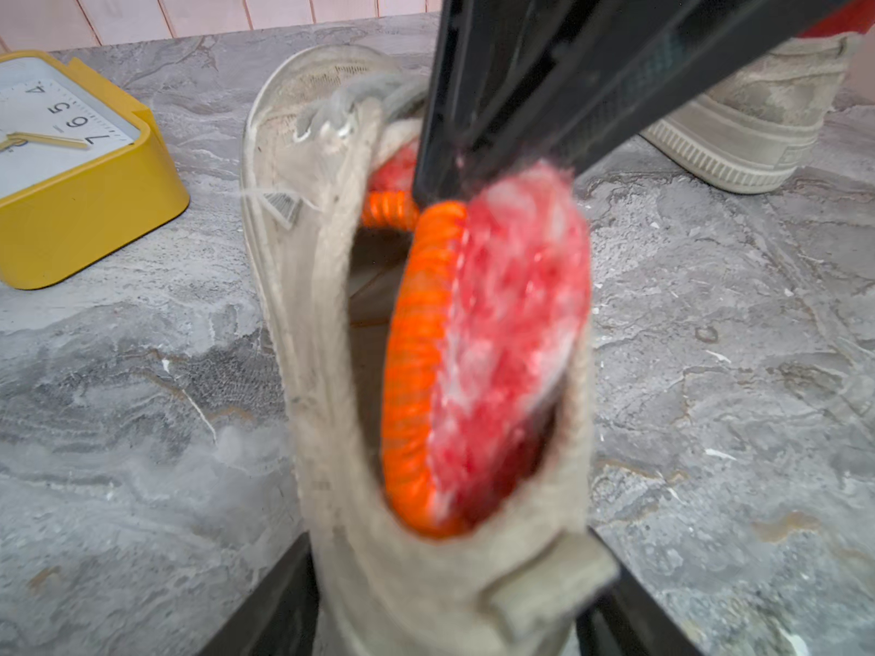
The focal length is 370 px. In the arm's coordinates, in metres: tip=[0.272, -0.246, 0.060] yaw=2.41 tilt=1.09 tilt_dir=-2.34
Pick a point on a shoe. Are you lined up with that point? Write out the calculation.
Shoe: at (740, 135)
Spot straight below the gripper: (435, 564)
Offset right in the image ≈ 0.207 m
Offset up in the image ≈ 0.238 m
Image right, in the arm's axes = (cos(yaw), sin(yaw)) = (cos(2.41), sin(2.41)) = (-0.744, 0.668)
Image up, in the arm's axes = (-sin(yaw), cos(yaw)) = (-0.668, -0.744)
Move = offset right * image right + offset up * image up = 0.207 * (-0.744, 0.668) + 0.238 * (-0.668, -0.744) = (-0.313, -0.039) m
Goal = tip + move = (0.272, -0.246) + (-0.313, -0.039) = (-0.041, -0.285) m
Length of the move = sqrt((-0.313)^2 + (-0.039)^2) = 0.315 m
Lined up (within 0.02 m)? 0.315 >= 0.02, so no
